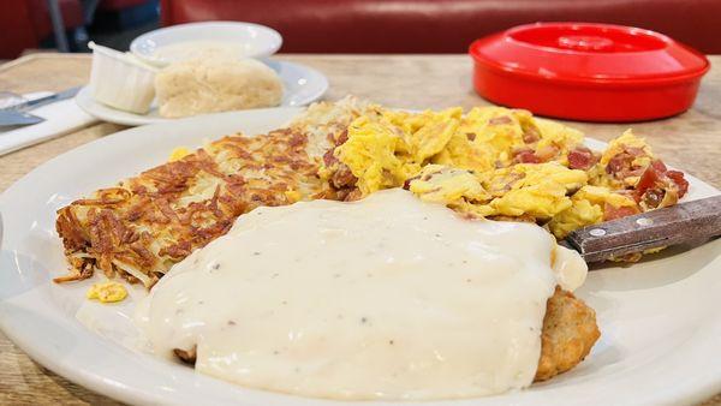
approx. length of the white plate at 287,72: 17.9 cm
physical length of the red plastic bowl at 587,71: 15.7 cm
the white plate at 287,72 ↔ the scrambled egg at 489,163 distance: 25.8 cm
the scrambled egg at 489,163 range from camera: 59.7 cm
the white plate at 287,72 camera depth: 80.5 cm
